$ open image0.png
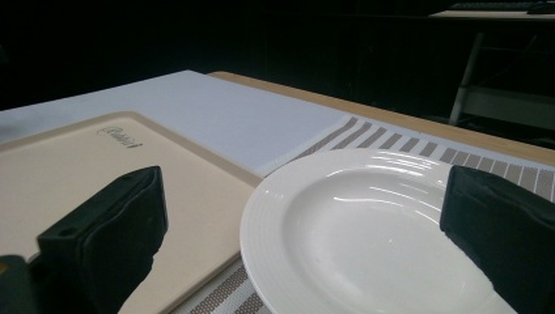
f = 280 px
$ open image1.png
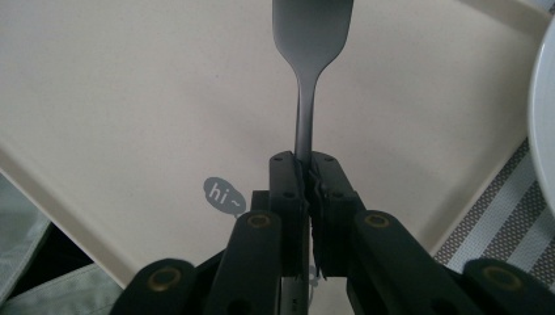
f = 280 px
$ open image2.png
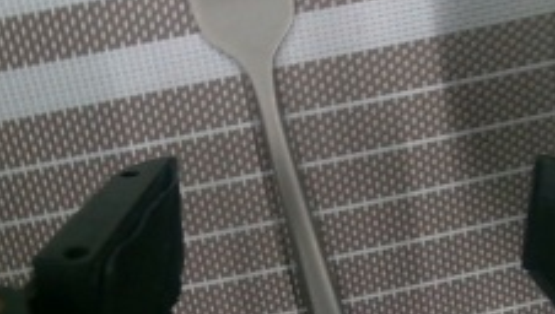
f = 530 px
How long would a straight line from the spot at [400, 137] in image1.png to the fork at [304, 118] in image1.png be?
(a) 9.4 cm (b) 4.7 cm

a

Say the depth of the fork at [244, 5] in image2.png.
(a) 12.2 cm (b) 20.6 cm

a

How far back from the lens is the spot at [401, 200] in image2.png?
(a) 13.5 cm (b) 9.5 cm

a

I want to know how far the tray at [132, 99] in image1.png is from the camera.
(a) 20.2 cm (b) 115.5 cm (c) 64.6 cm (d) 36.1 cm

a

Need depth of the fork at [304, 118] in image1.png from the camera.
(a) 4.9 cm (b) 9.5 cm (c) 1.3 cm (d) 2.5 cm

b

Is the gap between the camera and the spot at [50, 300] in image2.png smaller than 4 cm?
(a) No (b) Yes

a

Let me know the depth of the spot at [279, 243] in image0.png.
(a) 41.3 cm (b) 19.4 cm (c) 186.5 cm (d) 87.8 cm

b

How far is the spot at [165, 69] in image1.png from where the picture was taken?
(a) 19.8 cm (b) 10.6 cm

a

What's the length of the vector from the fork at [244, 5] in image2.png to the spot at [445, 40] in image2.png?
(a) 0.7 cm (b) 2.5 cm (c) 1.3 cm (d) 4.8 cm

d

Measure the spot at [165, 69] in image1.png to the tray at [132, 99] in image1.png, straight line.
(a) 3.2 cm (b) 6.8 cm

a

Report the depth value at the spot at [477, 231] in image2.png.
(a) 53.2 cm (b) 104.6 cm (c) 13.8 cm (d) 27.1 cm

c

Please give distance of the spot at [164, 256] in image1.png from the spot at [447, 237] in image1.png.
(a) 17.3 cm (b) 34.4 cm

a

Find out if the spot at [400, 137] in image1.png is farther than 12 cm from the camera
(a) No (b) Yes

b

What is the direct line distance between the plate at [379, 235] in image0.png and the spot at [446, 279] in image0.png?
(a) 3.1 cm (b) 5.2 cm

b

